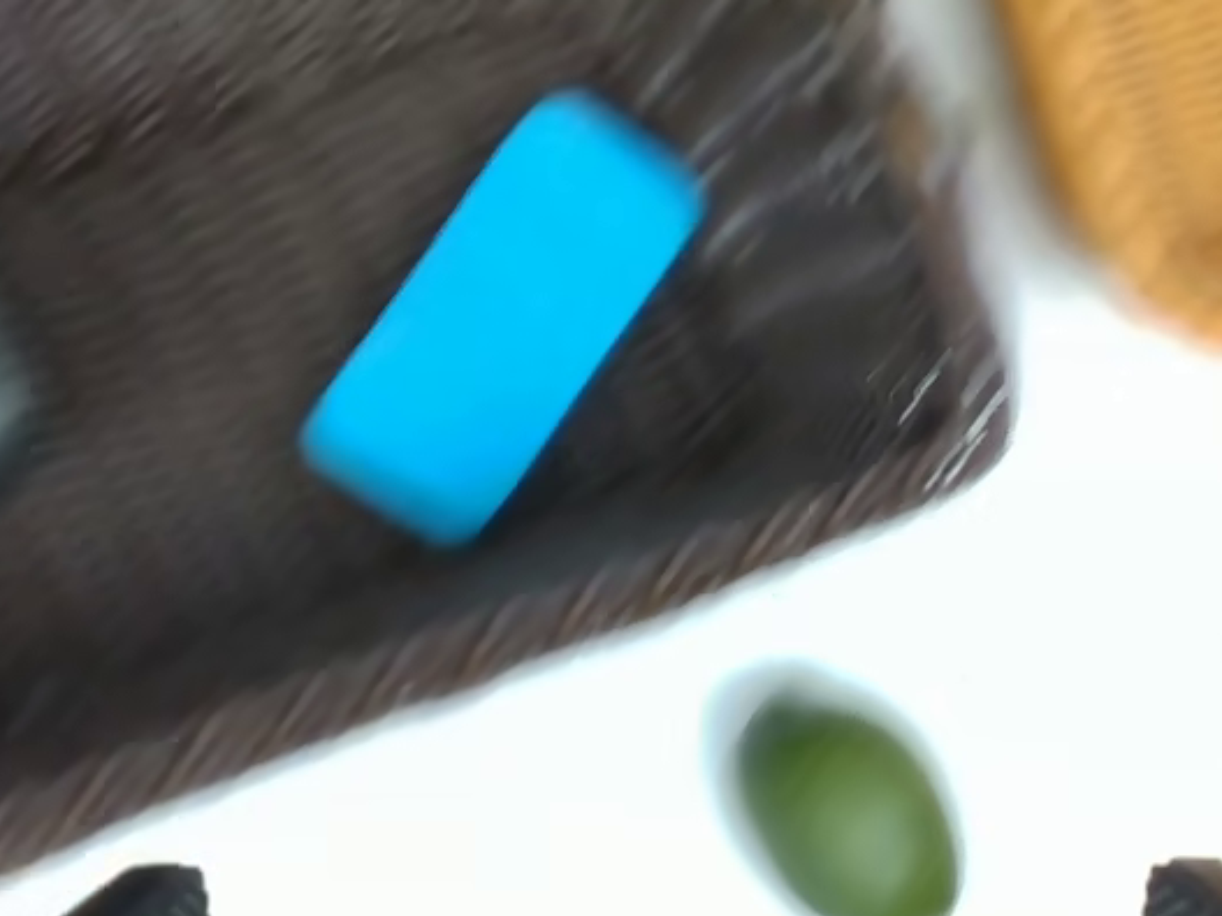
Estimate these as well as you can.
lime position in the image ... <849, 822>
